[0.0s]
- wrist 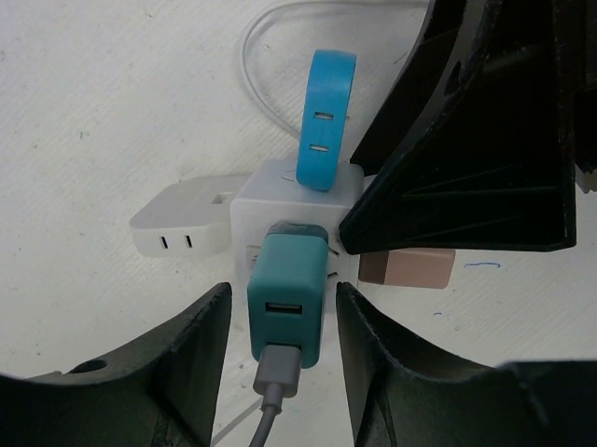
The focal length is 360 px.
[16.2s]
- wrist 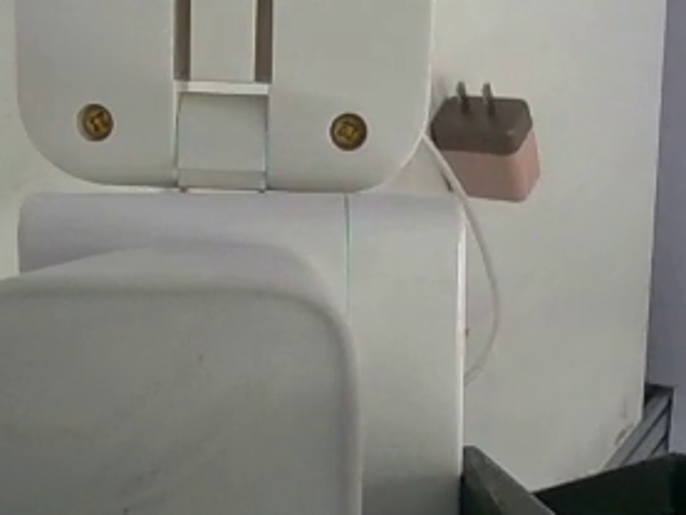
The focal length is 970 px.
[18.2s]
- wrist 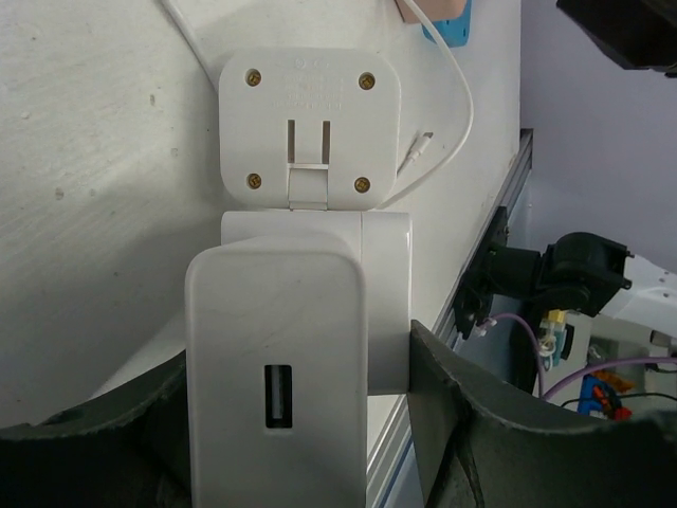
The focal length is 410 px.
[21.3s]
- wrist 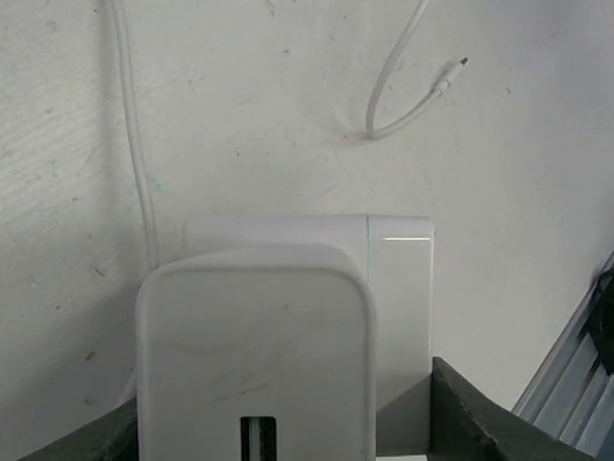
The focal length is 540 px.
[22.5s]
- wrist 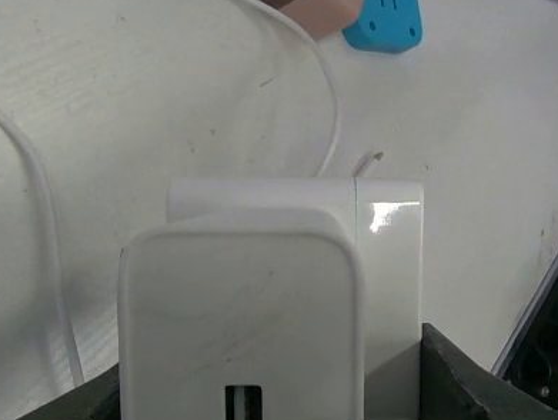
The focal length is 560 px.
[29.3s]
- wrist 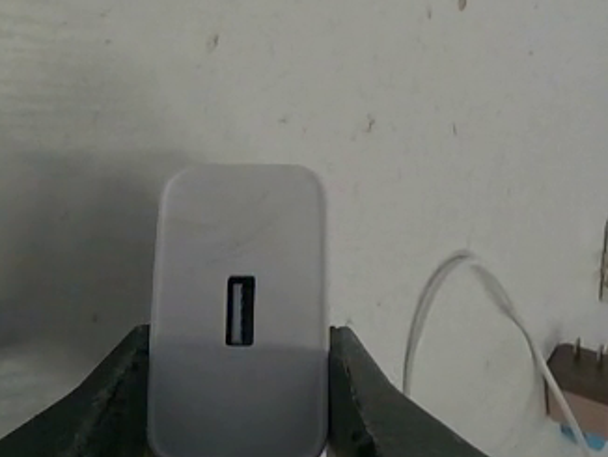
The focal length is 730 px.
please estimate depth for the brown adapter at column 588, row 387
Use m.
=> 0.41
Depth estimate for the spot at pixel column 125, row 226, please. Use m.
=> 0.17
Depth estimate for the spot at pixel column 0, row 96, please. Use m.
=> 0.14
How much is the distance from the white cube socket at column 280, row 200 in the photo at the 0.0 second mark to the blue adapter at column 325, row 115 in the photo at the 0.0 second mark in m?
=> 0.04
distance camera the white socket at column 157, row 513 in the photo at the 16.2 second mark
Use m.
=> 0.08
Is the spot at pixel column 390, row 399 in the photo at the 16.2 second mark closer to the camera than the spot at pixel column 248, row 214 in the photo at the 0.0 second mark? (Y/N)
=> Y
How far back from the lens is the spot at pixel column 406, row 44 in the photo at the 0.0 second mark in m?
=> 0.22
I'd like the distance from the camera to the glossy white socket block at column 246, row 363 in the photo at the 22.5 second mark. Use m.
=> 0.08
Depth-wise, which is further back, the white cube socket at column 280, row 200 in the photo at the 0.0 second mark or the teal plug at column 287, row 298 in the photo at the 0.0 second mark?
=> white cube socket
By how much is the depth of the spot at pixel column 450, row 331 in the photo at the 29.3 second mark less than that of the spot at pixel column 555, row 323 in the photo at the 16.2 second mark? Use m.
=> 0.32
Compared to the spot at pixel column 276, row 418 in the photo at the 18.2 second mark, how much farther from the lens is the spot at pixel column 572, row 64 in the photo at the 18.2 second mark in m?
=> 0.52
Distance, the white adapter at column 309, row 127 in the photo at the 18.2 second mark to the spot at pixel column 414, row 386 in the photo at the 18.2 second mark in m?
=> 0.09
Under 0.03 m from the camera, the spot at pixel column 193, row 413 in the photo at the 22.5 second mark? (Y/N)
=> N
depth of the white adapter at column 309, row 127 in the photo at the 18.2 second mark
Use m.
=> 0.14
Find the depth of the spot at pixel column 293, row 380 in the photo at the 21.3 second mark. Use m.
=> 0.08
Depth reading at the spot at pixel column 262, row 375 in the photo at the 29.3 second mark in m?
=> 0.12
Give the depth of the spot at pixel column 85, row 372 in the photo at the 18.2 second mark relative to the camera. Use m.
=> 0.13
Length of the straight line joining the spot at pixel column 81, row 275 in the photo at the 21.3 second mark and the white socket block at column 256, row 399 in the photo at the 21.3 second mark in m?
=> 0.14
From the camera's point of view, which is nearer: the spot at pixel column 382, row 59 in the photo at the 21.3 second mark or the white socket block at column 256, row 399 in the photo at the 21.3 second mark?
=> white socket block at column 256, row 399 in the photo at the 21.3 second mark
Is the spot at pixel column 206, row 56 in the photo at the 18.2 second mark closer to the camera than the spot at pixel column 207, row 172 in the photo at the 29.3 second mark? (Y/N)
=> N
